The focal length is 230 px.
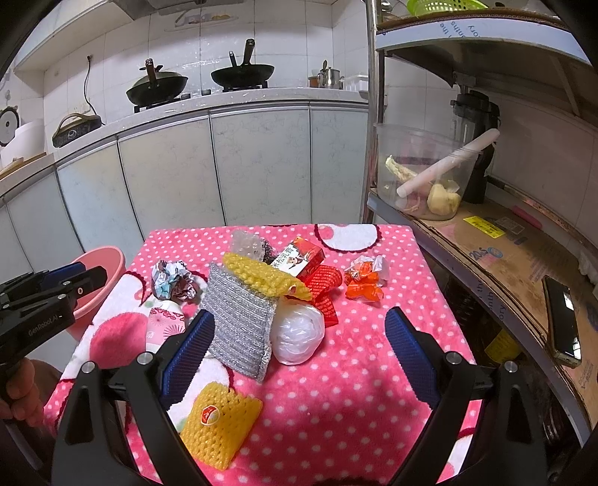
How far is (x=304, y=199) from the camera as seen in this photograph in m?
1.021

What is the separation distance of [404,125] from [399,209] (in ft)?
2.131

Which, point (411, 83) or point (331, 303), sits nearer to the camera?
point (331, 303)

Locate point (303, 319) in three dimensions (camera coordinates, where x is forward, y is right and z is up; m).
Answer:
(0.197, 0.004, -0.065)

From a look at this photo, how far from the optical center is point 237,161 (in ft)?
2.744

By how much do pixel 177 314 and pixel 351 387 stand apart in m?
0.204

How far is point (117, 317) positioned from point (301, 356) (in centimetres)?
26.6

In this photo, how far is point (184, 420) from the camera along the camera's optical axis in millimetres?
147

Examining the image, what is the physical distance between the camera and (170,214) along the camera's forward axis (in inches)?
33.51

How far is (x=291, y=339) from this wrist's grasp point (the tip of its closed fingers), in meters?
0.073

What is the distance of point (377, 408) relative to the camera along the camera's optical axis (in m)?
0.163

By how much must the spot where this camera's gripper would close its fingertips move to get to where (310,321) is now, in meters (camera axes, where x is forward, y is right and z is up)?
(0.068, 0.009, -0.031)

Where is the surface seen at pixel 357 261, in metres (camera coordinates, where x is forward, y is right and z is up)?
(0.292, 0.076, -0.020)

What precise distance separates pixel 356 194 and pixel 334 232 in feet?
2.517

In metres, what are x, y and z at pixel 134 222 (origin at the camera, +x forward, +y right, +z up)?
(0.806, -0.714, 0.101)

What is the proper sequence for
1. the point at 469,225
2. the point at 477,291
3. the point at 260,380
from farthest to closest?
the point at 469,225
the point at 477,291
the point at 260,380

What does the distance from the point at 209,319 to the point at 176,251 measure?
0.325 metres

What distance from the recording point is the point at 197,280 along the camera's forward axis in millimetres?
312

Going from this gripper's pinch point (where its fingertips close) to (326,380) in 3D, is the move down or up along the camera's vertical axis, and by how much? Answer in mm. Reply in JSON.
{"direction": "down", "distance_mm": 93}

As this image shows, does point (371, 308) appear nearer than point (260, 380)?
No

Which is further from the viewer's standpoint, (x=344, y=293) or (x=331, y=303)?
(x=344, y=293)

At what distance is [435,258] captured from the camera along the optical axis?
365 millimetres

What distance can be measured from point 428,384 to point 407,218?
0.400m

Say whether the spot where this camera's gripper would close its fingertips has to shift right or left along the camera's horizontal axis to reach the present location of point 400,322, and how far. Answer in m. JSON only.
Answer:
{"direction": "right", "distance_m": 0.044}

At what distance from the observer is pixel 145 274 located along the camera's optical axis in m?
0.321

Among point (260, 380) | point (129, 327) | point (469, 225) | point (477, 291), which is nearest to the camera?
point (260, 380)

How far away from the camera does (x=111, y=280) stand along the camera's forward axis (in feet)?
0.954
